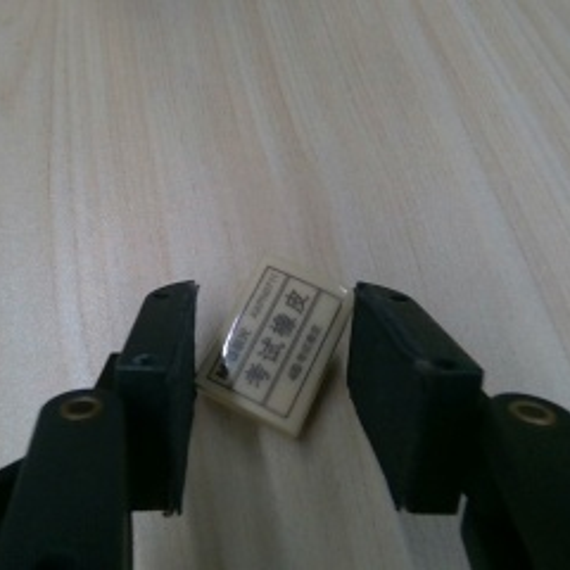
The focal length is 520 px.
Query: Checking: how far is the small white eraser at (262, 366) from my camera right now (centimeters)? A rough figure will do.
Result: Approximately 10 centimeters.
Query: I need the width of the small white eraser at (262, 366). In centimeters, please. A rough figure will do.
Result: I'd say 2 centimeters.
